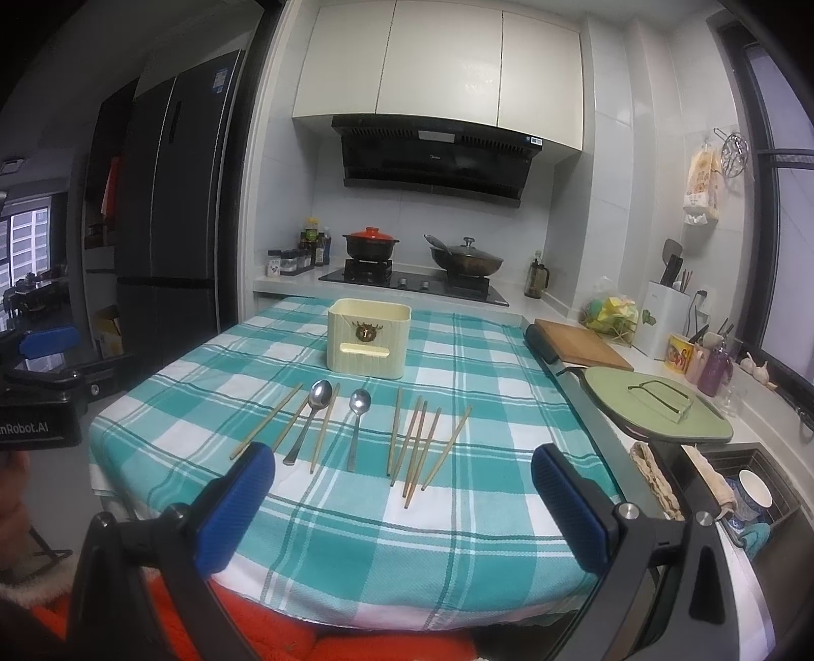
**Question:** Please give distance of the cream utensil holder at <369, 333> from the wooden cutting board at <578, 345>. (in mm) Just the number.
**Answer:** 542

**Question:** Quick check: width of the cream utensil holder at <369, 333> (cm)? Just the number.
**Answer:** 15.4

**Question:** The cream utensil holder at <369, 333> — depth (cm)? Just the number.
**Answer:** 58.5

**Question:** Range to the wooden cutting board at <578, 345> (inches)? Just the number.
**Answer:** 28.6

